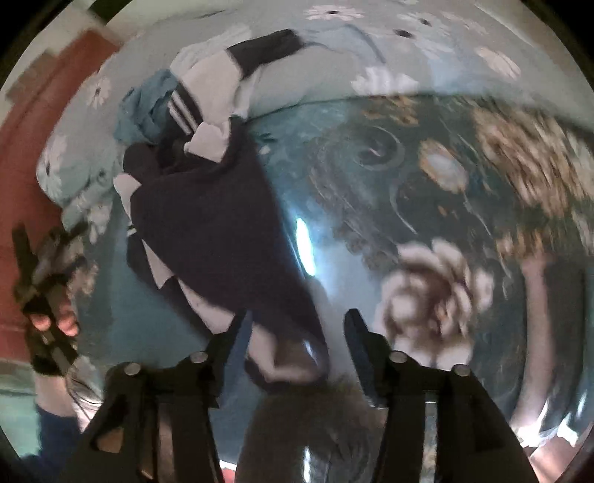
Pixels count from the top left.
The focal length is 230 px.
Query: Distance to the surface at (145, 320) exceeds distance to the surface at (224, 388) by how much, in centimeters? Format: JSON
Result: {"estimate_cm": 28.0}
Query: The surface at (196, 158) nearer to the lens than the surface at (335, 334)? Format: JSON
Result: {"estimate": false}
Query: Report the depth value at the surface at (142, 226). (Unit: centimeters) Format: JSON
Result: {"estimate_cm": 32.4}
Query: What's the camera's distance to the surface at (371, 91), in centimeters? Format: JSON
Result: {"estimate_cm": 30.8}
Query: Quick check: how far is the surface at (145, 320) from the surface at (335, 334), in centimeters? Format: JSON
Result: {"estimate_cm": 33.7}
